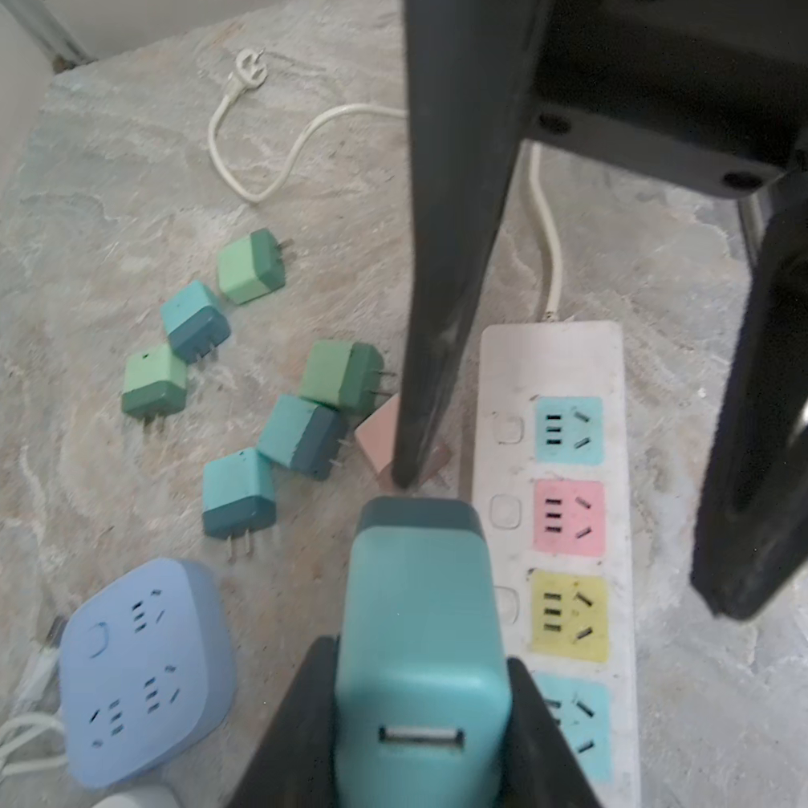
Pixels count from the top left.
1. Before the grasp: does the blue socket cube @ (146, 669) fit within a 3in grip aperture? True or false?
False.
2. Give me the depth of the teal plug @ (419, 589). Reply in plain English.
Maybe 3in.
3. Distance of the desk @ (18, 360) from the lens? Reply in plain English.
It's 20in away.
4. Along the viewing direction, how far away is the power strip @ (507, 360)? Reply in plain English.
Somewhere near 12in.
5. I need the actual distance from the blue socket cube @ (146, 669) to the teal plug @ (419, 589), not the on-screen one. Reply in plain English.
roughly 12in
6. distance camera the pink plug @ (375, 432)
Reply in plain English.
Its depth is about 13in.
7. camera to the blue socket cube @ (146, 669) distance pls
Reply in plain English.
It's 12in away.
